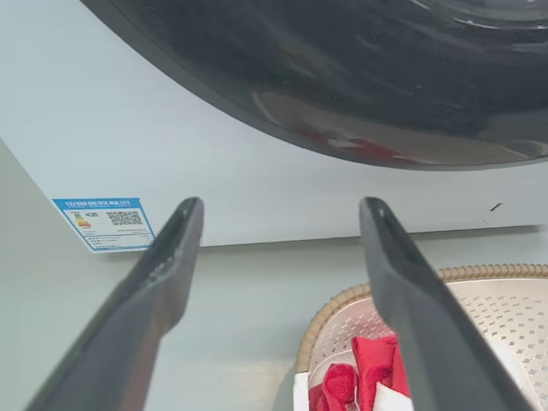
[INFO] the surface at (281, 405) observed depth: 0.381 m.
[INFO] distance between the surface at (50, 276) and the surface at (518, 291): 0.451 m.
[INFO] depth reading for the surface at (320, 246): 0.482 m.
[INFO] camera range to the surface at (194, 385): 0.384 m.
